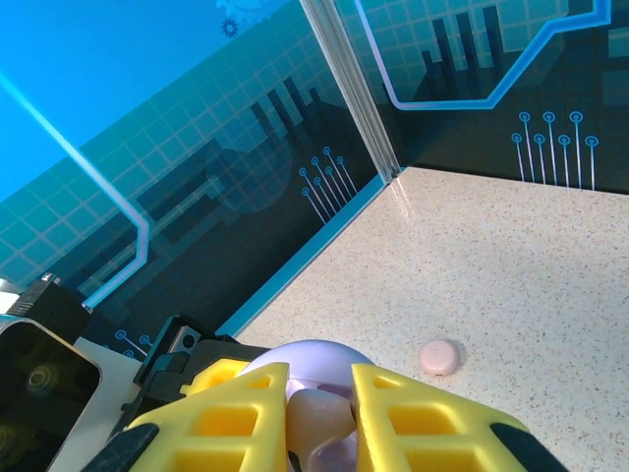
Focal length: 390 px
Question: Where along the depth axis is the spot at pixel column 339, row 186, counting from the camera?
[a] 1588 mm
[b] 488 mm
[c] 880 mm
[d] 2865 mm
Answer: [c]

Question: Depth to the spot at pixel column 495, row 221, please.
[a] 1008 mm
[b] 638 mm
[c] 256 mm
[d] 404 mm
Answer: [b]

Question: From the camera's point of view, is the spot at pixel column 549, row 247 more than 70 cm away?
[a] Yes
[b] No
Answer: [b]

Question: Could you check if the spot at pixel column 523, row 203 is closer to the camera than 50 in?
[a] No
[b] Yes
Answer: [b]

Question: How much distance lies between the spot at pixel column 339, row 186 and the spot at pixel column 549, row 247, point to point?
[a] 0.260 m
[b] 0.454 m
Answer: [b]

